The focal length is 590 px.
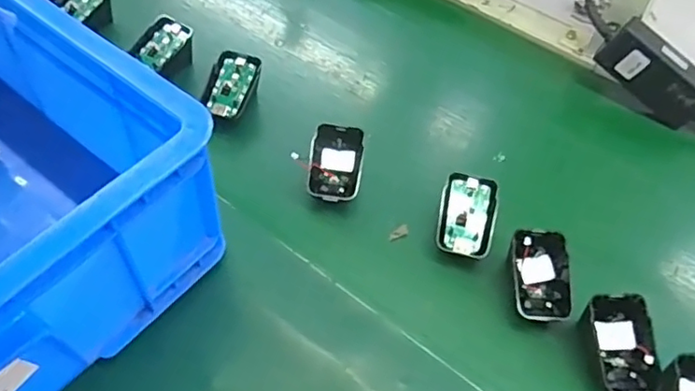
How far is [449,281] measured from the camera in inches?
18.64

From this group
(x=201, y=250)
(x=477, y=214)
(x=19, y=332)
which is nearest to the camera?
(x=19, y=332)

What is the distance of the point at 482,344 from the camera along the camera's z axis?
0.439 meters

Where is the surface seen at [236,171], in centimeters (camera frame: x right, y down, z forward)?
(-9.5, -2.0, 50.6)

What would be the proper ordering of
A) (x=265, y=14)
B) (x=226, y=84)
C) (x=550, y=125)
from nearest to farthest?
(x=226, y=84) → (x=265, y=14) → (x=550, y=125)

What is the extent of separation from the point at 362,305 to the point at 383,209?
0.328 feet

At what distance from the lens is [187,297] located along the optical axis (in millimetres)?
423

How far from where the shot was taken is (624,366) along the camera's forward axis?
1.382 ft

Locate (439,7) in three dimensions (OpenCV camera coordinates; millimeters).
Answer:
(147, -300, 939)

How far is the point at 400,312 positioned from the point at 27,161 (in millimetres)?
339

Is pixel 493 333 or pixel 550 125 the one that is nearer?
pixel 493 333

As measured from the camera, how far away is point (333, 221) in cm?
49.7

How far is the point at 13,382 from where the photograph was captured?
0.351 metres

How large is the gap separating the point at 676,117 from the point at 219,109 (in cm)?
46.2

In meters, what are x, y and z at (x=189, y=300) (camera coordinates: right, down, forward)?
(-0.113, 0.075, 0.422)

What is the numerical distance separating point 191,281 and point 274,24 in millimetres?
344

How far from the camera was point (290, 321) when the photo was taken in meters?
0.419

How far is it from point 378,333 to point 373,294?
0.111 ft

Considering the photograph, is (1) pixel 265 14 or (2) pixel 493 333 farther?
(1) pixel 265 14

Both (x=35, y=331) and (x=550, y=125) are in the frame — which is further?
(x=550, y=125)

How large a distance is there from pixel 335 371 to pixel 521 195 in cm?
70.4

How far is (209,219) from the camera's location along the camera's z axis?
0.419 meters

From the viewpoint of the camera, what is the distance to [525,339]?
1.468ft
